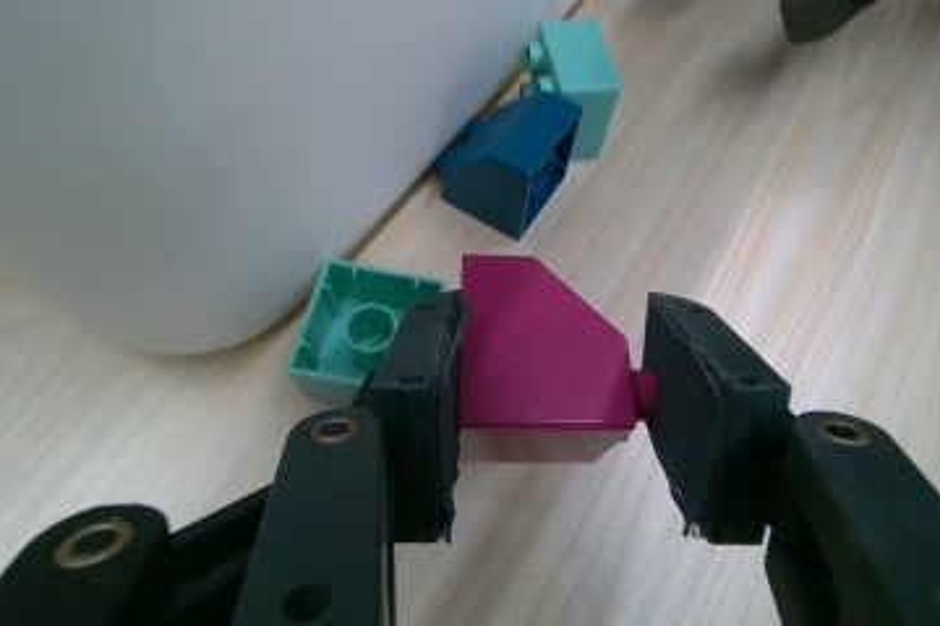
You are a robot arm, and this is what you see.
**The dark blue brick near <518, 157> doesn't move. Which direction in the frame, up or down, does the magenta sloped brick near <539, 353> have to travel to reach it?**
up

**Would a 7cm gap between the fingers be too small for the dark blue brick near <518, 157>? (yes/no)**
no

**If someone slid the magenta sloped brick near <539, 353> over to the light teal brick near <588, 87>, would it travel up or down in the frame?**
up

**Imagine the robot picked up the dark blue brick near <518, 157> and placed it at the magenta sloped brick near <539, 353>. Would it have moved the object closer to the camera or farther from the camera?**
closer

**Is the magenta sloped brick near <539, 353> supposed to come closer to the camera or go farther from the camera to get to the light teal brick near <588, 87>?**
farther

